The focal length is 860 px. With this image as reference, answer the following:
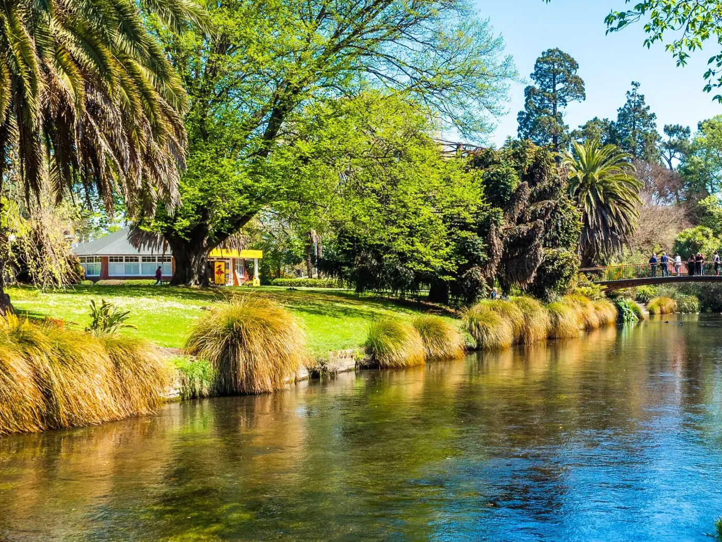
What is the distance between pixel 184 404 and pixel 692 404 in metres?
11.0

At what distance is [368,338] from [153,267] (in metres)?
42.0

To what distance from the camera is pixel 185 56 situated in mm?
29384

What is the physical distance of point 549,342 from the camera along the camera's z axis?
121 ft

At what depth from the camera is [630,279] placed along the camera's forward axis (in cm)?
5201

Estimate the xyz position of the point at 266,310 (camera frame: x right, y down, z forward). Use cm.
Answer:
(-218, 92, 2108)

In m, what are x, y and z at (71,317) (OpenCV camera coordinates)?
(-7.10, 1.12, 22.80)

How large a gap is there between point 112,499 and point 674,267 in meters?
46.9

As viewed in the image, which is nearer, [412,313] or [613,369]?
[613,369]

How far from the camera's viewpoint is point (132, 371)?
17.6 meters

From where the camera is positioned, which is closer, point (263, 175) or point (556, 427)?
point (556, 427)

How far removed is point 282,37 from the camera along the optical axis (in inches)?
1135

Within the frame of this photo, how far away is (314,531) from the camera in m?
9.98

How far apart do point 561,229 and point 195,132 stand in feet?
61.5

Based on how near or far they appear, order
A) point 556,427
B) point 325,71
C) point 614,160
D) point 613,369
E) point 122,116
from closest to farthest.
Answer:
1. point 556,427
2. point 122,116
3. point 613,369
4. point 325,71
5. point 614,160

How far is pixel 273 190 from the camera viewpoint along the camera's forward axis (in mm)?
30752

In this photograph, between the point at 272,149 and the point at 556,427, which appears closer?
the point at 556,427

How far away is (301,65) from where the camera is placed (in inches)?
1178

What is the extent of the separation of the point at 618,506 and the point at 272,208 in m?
24.2

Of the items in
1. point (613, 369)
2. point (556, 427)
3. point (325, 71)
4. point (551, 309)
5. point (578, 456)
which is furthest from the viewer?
point (551, 309)

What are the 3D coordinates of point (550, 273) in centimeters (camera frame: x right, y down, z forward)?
(896, 15, 3990)

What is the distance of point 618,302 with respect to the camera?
53414 millimetres

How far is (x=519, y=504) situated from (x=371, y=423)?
5976mm
